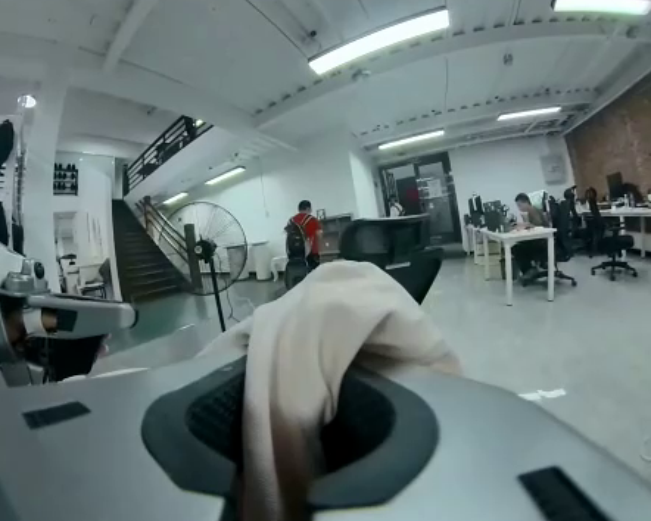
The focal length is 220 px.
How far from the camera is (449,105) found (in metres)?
3.13

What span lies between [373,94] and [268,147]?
229.2cm

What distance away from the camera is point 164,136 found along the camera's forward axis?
416.1cm

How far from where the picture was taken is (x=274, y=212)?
170.88 inches

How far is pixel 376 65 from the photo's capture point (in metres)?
1.94

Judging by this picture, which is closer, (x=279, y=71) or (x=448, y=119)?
(x=279, y=71)

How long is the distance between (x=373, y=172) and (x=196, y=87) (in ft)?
13.54

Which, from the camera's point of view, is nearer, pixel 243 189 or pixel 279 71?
pixel 279 71

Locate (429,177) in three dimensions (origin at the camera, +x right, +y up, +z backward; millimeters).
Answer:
(2608, 1997, -5084)

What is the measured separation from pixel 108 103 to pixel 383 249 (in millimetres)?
6837

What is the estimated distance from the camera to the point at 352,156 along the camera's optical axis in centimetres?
379.5

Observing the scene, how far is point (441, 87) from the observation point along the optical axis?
2.60 metres

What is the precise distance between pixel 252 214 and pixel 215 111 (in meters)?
2.50

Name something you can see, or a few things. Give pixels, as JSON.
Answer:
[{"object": "clothing", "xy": [308, 348]}]

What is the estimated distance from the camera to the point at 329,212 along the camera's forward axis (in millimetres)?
3901

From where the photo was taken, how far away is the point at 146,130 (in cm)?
447.5

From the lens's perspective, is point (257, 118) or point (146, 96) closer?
point (146, 96)

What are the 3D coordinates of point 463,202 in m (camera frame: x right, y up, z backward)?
(3.234, 1.277, -4.723)
